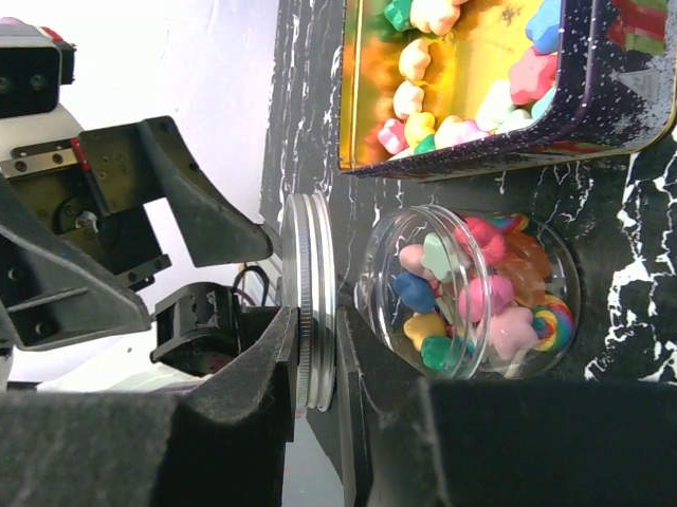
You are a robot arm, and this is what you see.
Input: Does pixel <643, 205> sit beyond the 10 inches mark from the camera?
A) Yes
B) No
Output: B
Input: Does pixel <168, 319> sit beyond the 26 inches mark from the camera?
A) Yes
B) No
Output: B
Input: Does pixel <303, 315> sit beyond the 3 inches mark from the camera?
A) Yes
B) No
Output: A
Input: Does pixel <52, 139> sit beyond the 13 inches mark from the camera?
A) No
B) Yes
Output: A
